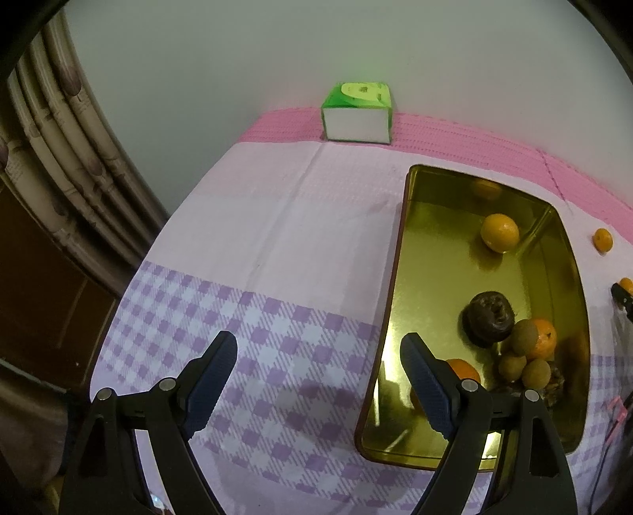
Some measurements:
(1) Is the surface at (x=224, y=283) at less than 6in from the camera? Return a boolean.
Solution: False
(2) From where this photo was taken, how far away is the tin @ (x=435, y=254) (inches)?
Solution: 8
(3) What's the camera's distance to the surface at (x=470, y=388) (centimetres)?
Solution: 7
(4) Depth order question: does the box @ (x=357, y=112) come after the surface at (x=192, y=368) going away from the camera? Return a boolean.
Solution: True
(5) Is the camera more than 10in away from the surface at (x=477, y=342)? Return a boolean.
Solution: False
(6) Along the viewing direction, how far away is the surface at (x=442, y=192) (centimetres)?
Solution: 22
